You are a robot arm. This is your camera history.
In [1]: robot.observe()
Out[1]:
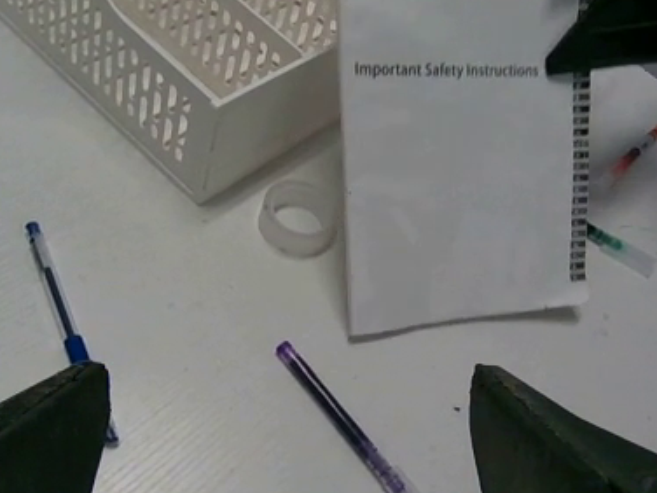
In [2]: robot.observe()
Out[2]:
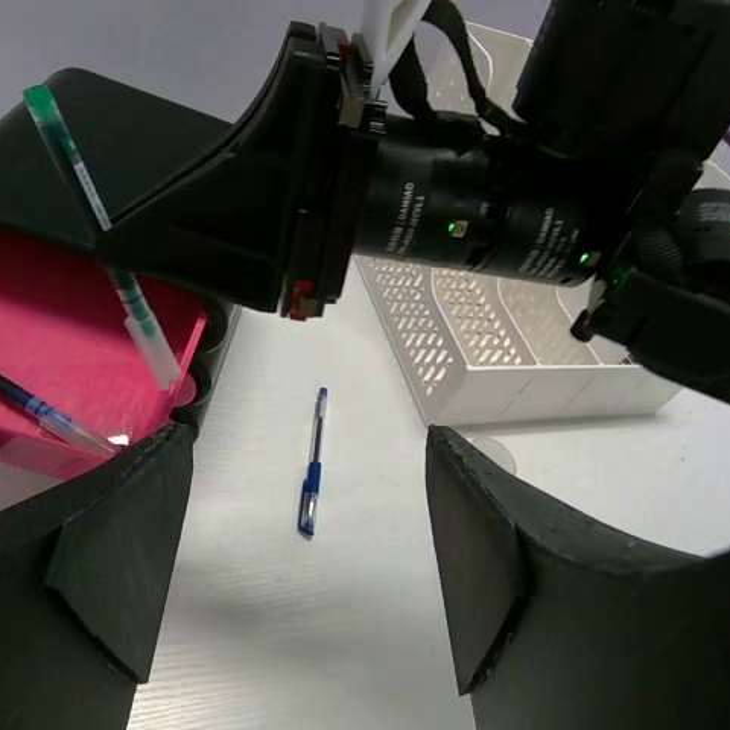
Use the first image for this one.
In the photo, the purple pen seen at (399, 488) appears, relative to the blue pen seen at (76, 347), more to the right.
